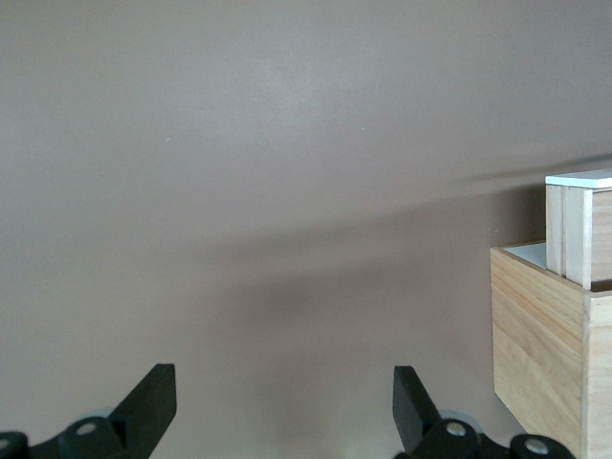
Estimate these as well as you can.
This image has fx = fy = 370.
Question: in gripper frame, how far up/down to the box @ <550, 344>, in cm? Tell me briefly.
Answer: You'd move 9.5 centimeters down.

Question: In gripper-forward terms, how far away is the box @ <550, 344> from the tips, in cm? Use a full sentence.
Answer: The remaining forward travel before the fingers are even with the box @ <550, 344> is 26.8 centimeters.

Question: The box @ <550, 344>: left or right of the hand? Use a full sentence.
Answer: Compared with the jaws, the box @ <550, 344> is off to the right.

